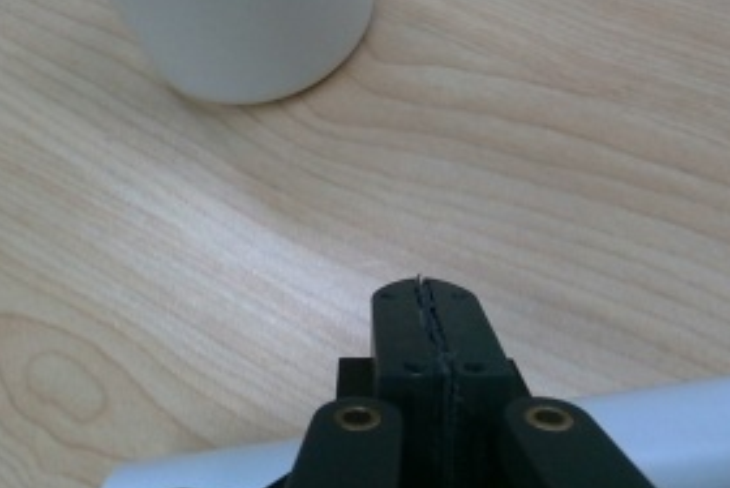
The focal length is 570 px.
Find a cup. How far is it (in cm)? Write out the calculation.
Position in the image: (243, 35)
Opposite edges: (139, 40), (358, 40)
Size in the image = 358 - 139 = 219 px
Actual size ~ 5.7 cm
Depth = focal length * actual size / size in the image = 570 * 5.7 / 219 = 14.8 cm
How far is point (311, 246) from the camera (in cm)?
14.1
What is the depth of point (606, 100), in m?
0.146
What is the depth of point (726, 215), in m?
0.130
